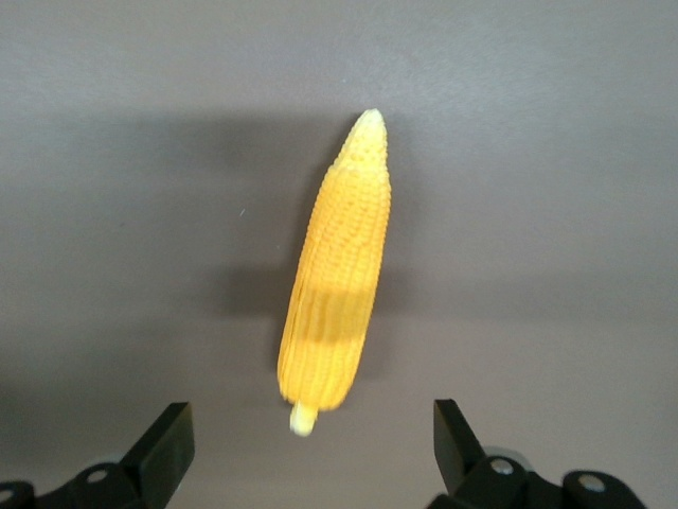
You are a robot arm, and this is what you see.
How much does the wrist need to advance for the fingertips to be even with the corn, in cm? Digits only.
6.3
Based on the wrist camera, what up or down move of the end effector aligns it with the corn, in cm?
4.9 up
left shift needed to align gripper with the corn? True or false?
false
